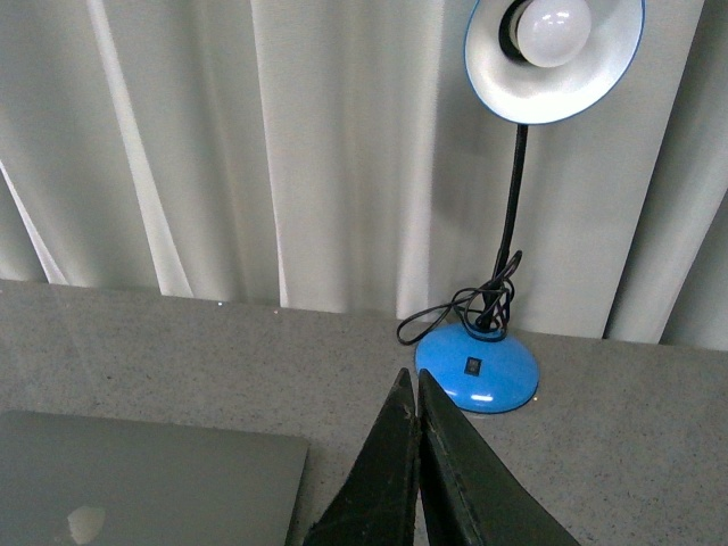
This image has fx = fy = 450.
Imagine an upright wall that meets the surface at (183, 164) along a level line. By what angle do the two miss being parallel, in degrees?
2
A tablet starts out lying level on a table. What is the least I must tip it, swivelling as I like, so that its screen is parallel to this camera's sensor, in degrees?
59
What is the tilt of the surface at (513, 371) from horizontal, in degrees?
22
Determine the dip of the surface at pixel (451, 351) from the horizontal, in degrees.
18
